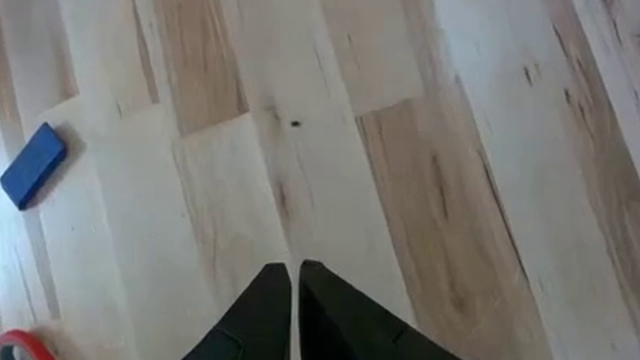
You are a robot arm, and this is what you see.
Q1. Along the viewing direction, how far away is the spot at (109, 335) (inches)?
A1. 9.9 in

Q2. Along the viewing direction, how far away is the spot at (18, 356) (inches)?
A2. 10.3 in

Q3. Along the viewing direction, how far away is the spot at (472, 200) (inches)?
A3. 8.2 in

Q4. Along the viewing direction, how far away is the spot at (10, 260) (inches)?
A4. 10.6 in

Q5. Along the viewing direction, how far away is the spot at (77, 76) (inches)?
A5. 10.4 in

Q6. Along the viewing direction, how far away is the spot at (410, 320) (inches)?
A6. 8.4 in

